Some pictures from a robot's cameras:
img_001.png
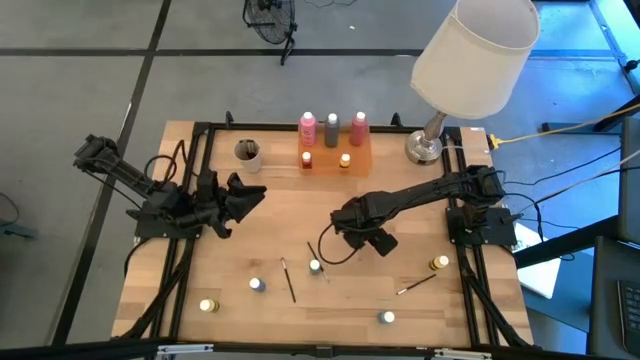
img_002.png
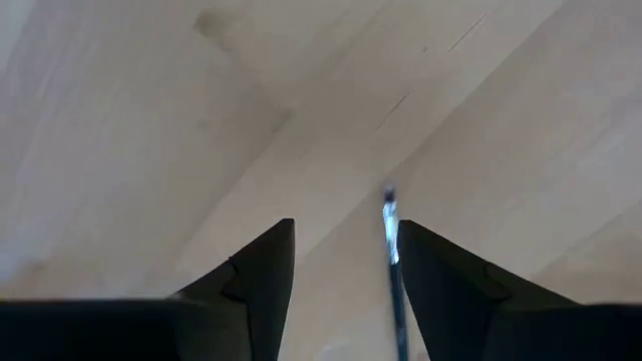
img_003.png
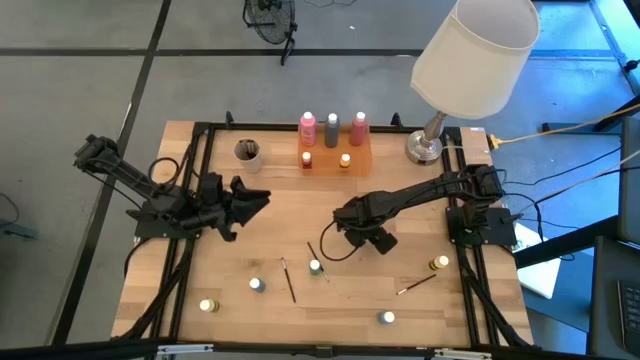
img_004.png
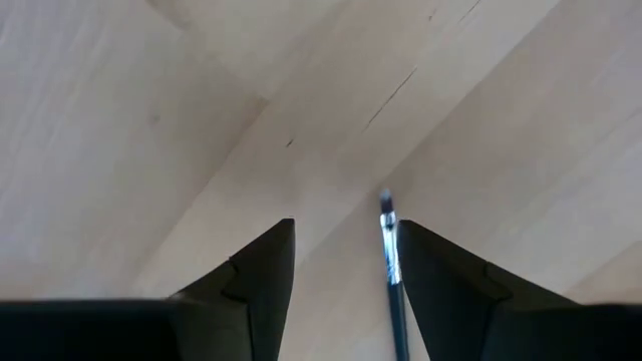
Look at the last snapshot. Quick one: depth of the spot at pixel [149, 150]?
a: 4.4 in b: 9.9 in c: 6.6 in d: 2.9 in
a
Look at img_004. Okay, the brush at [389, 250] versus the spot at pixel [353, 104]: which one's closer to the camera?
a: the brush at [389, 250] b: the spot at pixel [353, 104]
b
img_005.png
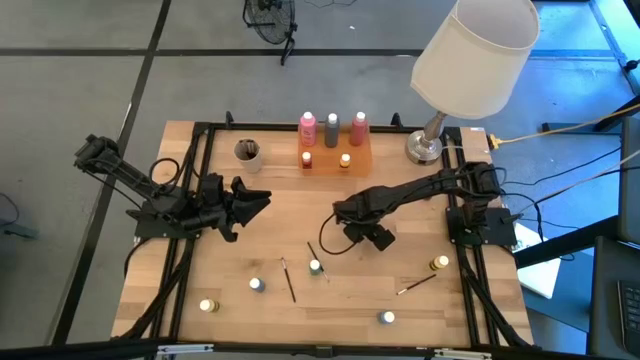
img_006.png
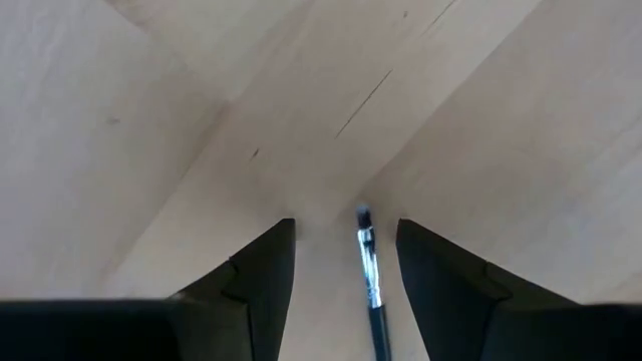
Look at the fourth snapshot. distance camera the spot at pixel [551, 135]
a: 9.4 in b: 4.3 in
b
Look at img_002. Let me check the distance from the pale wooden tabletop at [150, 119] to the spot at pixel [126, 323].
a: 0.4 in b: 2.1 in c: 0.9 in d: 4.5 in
d
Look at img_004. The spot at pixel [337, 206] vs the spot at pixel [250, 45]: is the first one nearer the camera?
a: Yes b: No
b
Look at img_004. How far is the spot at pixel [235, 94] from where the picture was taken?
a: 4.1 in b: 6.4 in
a
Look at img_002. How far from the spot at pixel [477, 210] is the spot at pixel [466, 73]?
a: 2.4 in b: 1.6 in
a
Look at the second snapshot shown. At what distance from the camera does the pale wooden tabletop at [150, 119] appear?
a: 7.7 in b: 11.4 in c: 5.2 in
c
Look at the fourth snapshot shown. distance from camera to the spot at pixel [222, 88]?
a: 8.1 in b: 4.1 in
b
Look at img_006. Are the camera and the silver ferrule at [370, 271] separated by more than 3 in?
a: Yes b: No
a
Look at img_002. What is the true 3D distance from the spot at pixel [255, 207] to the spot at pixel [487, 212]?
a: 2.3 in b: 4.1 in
b
